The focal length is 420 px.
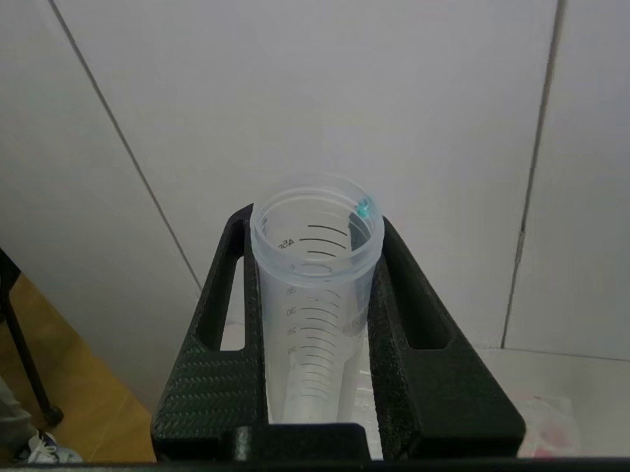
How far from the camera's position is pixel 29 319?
1933 mm

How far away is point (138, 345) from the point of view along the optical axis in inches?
35.02

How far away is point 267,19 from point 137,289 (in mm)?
526

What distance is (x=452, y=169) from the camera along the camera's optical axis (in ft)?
1.287

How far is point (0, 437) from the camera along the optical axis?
1.220 metres

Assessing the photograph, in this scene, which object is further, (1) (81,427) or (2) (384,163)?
(1) (81,427)

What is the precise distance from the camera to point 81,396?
1.558 meters

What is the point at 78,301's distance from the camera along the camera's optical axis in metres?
0.810

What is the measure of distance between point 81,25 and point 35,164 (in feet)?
0.773

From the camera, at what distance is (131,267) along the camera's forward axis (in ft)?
2.150

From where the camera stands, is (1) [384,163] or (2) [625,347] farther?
(2) [625,347]

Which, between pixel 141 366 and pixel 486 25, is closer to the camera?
pixel 486 25

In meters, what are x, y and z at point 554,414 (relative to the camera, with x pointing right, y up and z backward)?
(0.259, -0.195, -0.486)

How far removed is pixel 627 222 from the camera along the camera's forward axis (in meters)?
0.390

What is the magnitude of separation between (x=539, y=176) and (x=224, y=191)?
1.019 feet

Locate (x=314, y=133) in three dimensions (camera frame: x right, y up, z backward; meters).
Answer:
(-0.001, 0.097, -0.400)

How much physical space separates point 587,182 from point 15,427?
5.194 ft
